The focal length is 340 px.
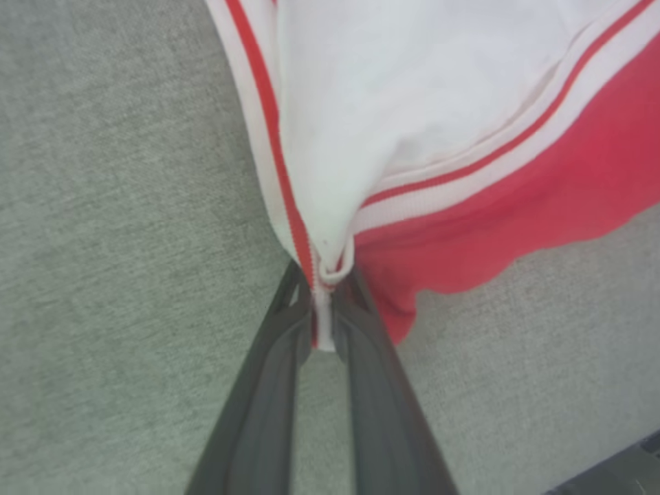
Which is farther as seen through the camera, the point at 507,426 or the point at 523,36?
the point at 507,426

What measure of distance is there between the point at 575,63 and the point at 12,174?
6.86 inches

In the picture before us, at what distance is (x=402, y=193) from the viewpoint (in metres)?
0.10

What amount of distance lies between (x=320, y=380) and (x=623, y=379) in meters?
0.13

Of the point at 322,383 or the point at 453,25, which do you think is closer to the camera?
the point at 453,25

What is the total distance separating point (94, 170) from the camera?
96 mm

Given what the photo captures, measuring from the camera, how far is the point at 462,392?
0.13 meters

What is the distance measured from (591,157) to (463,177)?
0.05 m

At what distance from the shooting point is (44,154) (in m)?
0.09

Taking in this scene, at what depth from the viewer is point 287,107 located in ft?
0.30

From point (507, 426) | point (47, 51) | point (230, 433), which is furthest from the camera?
point (507, 426)

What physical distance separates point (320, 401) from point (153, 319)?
0.201 feet

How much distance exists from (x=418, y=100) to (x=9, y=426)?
0.538 feet

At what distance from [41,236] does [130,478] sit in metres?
0.09

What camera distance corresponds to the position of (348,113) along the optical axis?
3.69 inches

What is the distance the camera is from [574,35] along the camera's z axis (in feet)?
0.33

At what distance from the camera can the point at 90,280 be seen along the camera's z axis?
100mm

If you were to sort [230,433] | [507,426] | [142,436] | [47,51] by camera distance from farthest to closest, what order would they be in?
[507,426] > [142,436] > [47,51] > [230,433]

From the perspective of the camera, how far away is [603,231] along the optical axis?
0.12 meters

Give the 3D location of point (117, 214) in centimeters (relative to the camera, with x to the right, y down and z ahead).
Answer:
(-6.2, -1.0, 9.8)

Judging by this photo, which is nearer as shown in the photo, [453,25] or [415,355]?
[453,25]

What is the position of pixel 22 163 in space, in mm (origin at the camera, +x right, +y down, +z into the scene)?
(-88, -24, 94)

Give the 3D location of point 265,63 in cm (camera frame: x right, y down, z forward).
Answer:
(-1.8, -5.2, 9.2)
